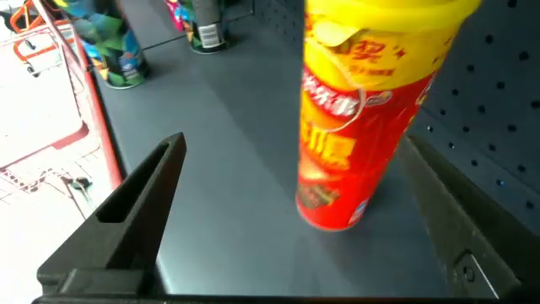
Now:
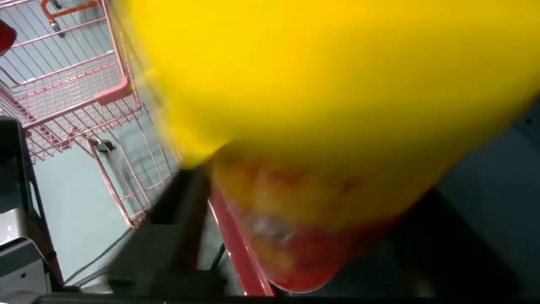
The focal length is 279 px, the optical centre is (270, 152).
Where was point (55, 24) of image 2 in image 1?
[28, 65]
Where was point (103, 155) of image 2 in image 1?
[78, 192]
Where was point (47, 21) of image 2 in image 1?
[21, 62]
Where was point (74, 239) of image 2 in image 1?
hidden
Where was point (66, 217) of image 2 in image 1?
[39, 260]
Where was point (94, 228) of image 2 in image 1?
hidden
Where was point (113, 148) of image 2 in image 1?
[89, 184]
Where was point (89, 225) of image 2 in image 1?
hidden
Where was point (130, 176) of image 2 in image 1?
hidden
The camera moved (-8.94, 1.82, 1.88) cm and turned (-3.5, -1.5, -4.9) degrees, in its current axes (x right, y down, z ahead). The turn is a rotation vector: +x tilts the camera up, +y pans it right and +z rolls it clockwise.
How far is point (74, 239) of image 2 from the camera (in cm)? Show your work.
Same point in image 1: hidden, so can't triangulate
Depth by eye ≈ 114.9 cm
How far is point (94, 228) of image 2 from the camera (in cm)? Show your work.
Same point in image 1: hidden, so can't triangulate
Depth by eye ≈ 117.0 cm
